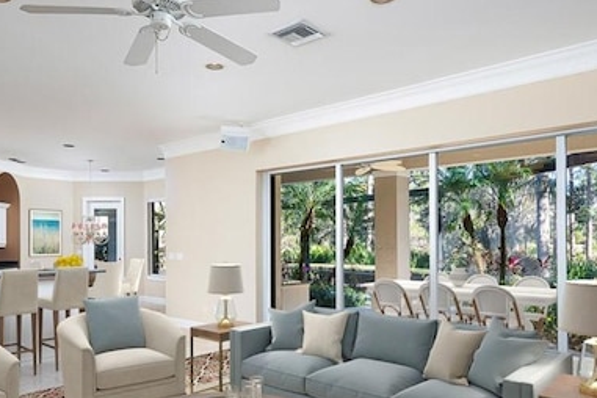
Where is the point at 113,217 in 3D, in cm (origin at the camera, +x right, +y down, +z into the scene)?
(-441, 45, 1202)

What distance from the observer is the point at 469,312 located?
5.21 m

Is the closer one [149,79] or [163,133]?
[149,79]

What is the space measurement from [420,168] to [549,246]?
153 cm

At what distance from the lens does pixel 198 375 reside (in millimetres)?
5240

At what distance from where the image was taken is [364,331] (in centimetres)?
414

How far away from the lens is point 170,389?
403cm

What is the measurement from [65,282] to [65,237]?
6020 millimetres

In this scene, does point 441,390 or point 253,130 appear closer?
point 441,390

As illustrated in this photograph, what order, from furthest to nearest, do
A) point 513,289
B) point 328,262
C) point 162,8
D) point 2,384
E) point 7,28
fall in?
1. point 328,262
2. point 513,289
3. point 7,28
4. point 2,384
5. point 162,8

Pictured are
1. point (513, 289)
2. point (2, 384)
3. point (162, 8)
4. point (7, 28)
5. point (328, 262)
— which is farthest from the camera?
point (328, 262)

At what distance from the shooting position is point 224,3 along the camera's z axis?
245cm

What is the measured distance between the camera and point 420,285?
548cm

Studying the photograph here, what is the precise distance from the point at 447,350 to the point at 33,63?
4198 millimetres

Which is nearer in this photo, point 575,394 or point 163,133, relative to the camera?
point 575,394

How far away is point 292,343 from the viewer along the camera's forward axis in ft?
14.6

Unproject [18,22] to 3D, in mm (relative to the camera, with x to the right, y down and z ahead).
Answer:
(-2020, -1257, 3725)

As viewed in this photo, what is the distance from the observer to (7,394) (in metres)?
3.13

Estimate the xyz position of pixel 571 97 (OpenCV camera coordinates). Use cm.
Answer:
(228, -83, 446)

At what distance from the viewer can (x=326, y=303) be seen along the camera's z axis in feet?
21.2

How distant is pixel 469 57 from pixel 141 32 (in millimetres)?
2920

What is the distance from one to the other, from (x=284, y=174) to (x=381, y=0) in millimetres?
3788

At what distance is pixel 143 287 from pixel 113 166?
114 inches
